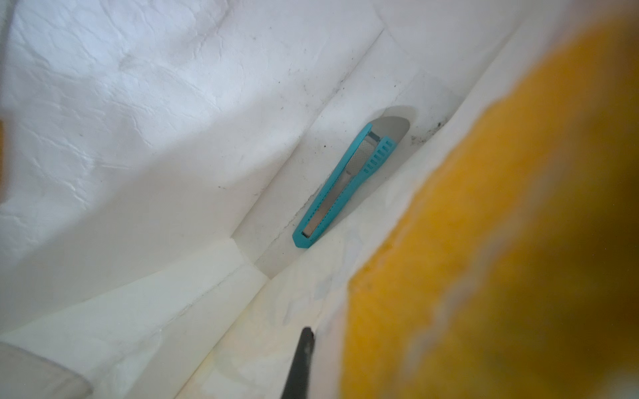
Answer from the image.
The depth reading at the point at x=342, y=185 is 245 mm.
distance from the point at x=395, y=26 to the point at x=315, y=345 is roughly 269 mm
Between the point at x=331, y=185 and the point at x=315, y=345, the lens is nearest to the point at x=315, y=345.
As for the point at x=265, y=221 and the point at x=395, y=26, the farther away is the point at x=265, y=221.
